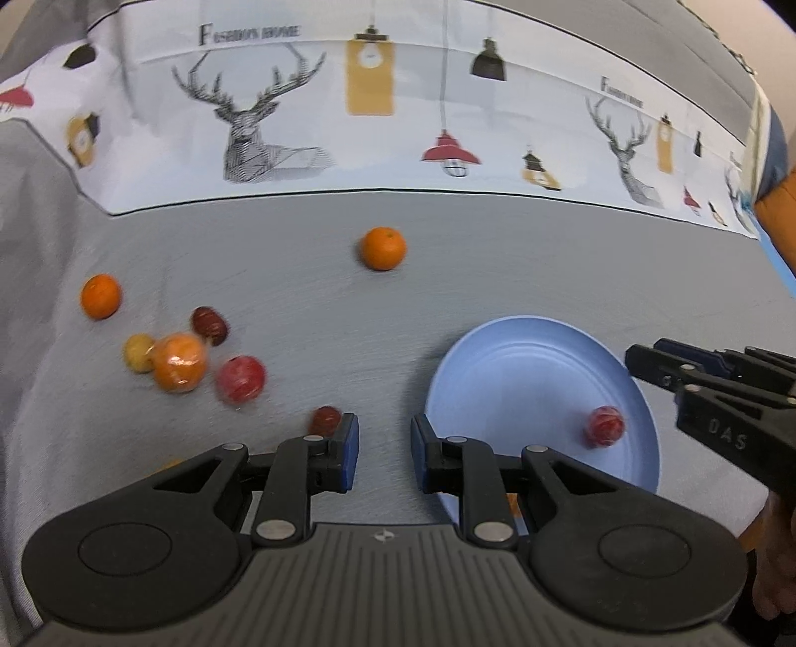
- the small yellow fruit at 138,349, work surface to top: 2.6 cm
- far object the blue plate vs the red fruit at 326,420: The blue plate
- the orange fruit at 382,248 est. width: 3.9 cm
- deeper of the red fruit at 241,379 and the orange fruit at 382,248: The orange fruit
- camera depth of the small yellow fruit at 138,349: 21.3 cm
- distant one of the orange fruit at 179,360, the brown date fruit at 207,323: The brown date fruit
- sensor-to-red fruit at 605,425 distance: 23.3 cm
